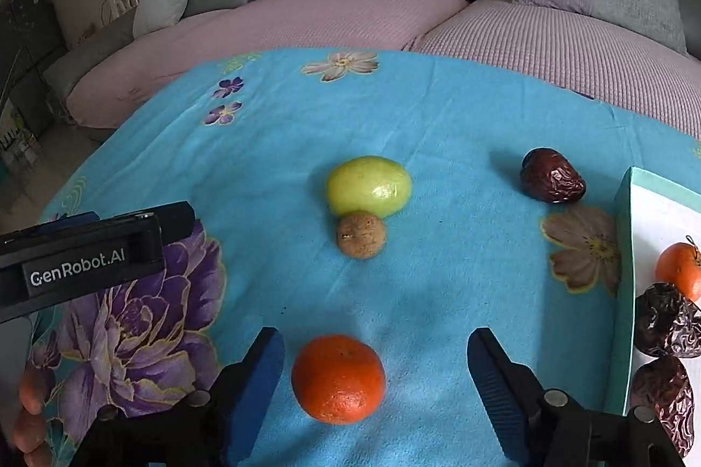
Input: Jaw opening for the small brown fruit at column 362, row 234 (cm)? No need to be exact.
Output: 3cm
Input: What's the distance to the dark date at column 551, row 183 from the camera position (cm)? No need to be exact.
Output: 18cm
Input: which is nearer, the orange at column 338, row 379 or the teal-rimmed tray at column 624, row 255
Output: the orange
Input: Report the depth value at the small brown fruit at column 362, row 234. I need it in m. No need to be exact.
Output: 0.17m
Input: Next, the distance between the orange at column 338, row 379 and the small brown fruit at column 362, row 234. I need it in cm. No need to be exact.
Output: 8cm
